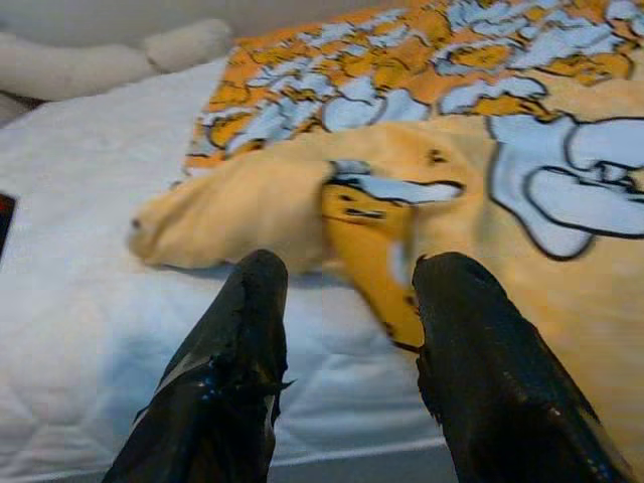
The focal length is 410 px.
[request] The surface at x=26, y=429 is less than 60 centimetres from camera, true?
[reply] Yes.
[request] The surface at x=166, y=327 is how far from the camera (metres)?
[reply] 0.384 metres.
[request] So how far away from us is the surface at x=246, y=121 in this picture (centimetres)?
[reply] 68.7 centimetres.
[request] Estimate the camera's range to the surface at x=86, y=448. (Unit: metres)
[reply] 0.374 metres.
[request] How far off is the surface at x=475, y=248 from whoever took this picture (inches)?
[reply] 12.3 inches.
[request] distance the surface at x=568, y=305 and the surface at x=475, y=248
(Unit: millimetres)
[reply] 75 millimetres.
